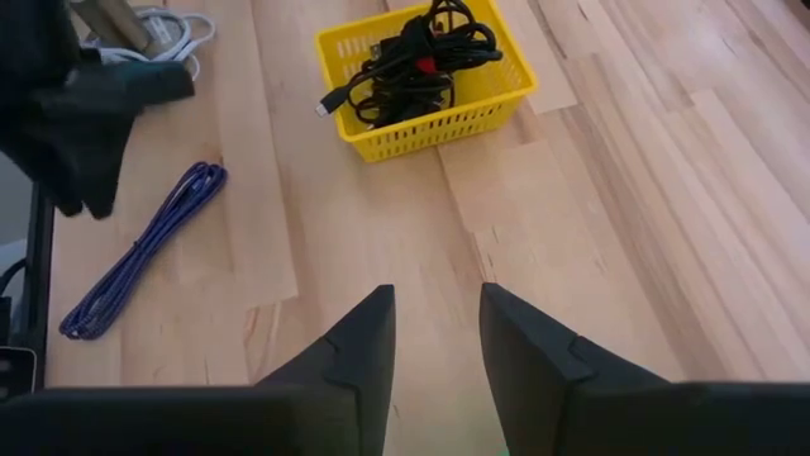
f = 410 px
**Question:** To aim the TCP right at the yellow basket seen at (x=411, y=137), is that up or down in the image?
(a) up
(b) down
**Answer:** (a) up

**Question:** how far ahead of the gripper tips is the yellow basket seen at (x=411, y=137) along its axis
(a) 9.1 inches
(b) 18.4 inches
(c) 37.0 inches
**Answer:** (a) 9.1 inches

